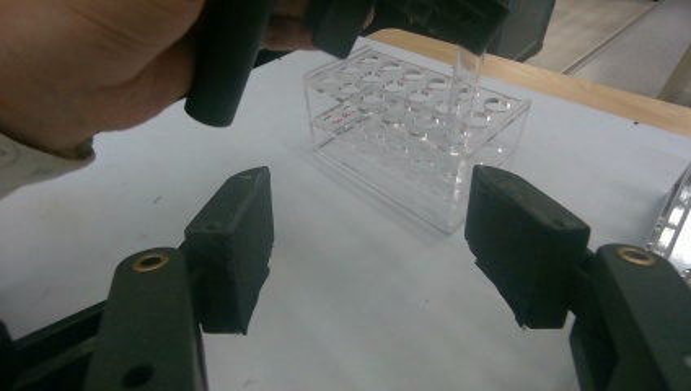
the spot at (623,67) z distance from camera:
184.1 centimetres
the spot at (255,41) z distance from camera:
16.0 centimetres
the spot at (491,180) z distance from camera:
9.2 centimetres
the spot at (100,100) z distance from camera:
13.3 centimetres
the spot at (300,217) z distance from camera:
27.7 centimetres
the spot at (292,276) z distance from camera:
23.8 centimetres
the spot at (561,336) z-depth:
19.8 centimetres
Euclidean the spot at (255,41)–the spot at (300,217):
14.6 centimetres
